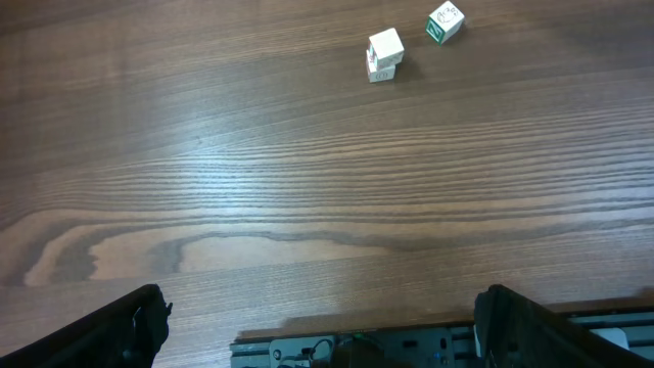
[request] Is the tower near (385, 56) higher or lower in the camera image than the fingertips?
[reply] higher
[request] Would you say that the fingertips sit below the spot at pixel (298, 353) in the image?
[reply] no
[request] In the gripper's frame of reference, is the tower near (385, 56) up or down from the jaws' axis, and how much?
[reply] 3.9 centimeters up
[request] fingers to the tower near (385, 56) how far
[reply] about 32.3 centimeters
